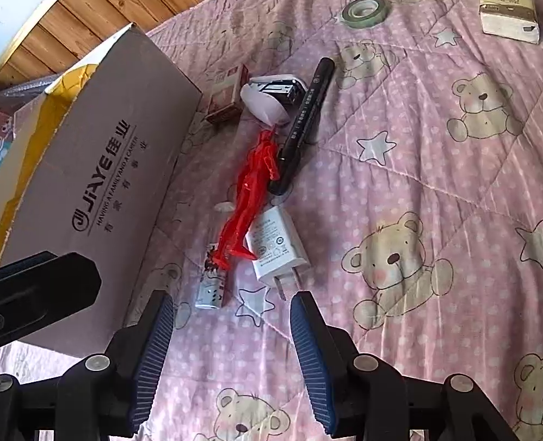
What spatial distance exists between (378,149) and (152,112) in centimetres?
21.0

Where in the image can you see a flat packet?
[508,7]

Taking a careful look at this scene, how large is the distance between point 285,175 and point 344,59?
13.3 cm

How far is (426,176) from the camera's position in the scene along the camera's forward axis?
7.64 inches

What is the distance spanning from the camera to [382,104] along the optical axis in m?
0.23

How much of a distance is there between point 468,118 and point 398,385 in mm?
193

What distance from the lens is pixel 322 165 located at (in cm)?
23.8

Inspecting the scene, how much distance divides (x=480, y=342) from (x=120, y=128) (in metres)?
0.30

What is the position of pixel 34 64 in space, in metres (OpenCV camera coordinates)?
(-0.603, -0.407, 0.636)

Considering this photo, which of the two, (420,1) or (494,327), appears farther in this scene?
(420,1)

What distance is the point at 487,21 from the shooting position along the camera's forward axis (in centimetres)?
19.9

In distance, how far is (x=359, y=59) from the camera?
10.50 inches

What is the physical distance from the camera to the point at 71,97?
38.5 cm

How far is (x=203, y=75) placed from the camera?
15.15 inches

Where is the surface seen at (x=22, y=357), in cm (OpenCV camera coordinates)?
(-32.3, 18.8, 32.6)

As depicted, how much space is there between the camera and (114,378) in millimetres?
71

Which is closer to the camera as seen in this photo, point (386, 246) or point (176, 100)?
point (386, 246)

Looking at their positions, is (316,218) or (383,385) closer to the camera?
(383,385)
